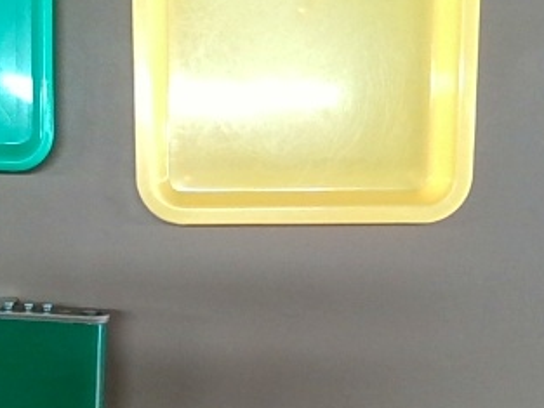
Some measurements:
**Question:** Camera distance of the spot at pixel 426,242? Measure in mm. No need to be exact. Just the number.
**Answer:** 574

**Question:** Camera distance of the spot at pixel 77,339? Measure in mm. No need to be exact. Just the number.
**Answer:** 484

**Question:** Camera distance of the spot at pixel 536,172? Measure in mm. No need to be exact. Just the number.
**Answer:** 581

